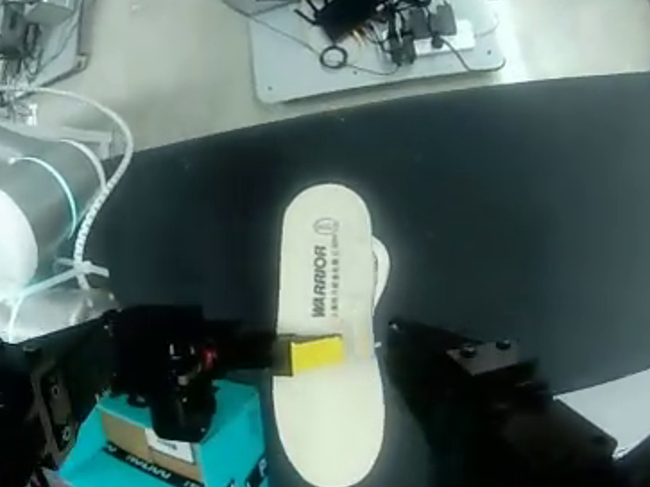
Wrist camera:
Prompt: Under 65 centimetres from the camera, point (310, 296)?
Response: Yes

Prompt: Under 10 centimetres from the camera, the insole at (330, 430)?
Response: No

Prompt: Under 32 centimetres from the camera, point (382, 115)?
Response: No

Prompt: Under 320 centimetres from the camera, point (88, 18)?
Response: Yes

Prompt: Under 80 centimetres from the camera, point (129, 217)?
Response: Yes

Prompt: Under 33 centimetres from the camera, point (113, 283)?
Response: No

